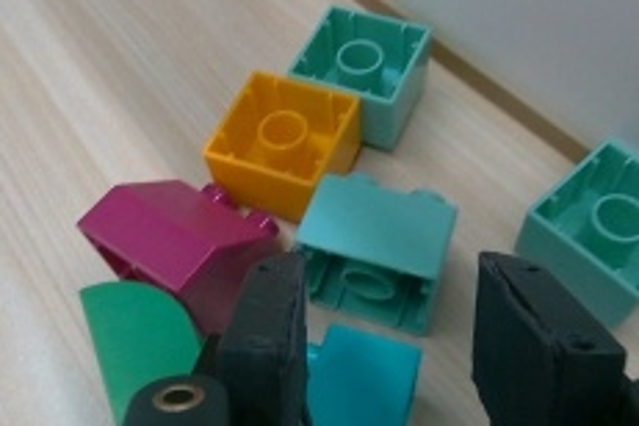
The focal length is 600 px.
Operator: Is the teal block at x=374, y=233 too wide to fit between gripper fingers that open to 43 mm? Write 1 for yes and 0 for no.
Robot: 0
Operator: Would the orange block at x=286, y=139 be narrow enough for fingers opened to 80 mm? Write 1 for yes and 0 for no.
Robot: 1
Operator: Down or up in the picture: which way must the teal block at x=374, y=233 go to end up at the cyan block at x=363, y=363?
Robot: Down.
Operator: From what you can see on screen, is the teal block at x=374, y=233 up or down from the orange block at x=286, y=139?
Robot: Down.
